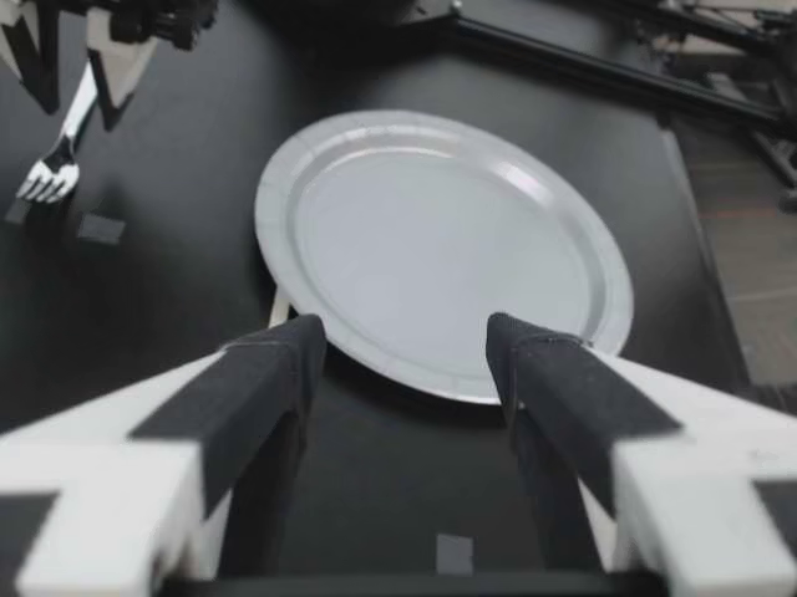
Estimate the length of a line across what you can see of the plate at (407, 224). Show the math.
Actual size ≈ 26.0 cm
Opposite edges: (260, 184), (628, 331)
Size in pixels = √((628 − 260)² + (331 − 184)²) = 396 px
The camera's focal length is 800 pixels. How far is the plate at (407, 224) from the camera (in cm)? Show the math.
Depth = focal length × actual size ÷ size in pixels = 800 × 26.0 ÷ 396 = 52.5 cm
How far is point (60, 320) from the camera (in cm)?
42.0
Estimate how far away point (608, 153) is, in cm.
68.7
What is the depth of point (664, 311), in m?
0.57
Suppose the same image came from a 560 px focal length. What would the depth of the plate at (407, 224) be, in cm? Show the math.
Depth = focal length × actual size ÷ size in pixels = 560 × 26.0 ÷ 396 = 36.8 cm
